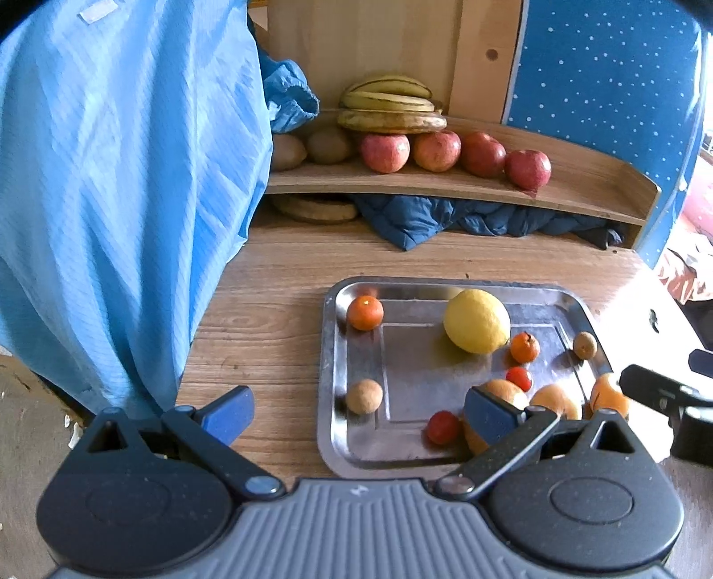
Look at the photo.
Reading the objects left to right like words in a sentence, does the lemon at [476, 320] come after or before the small orange at [365, 312]? after
Dragging a cursor across the photo from the left edge to the right edge, which would it pass first, the small orange at [365, 312] or the lemon? the small orange
Which half of the photo would you search to find the part of the blue garment at [137, 143], left or right? left
